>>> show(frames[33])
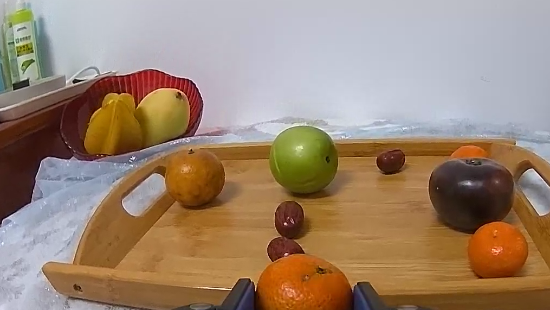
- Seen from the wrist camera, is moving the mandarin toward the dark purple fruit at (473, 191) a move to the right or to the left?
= right
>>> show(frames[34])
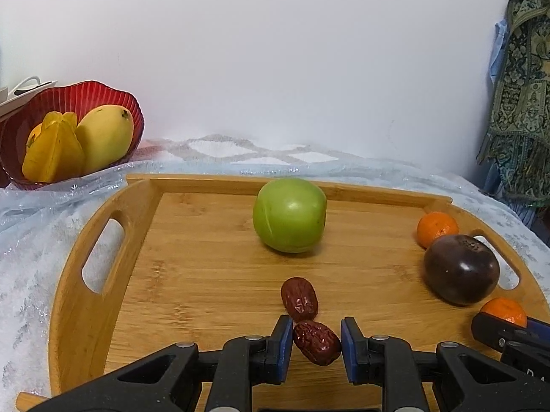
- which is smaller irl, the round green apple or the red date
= red date
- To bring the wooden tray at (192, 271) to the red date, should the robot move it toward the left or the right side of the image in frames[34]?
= right
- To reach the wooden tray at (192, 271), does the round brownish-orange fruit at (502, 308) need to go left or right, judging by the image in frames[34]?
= left
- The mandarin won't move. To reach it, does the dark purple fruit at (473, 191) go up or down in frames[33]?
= down
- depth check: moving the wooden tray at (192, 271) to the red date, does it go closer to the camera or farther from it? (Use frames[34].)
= closer
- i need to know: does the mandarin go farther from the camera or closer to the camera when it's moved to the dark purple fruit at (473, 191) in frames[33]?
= farther
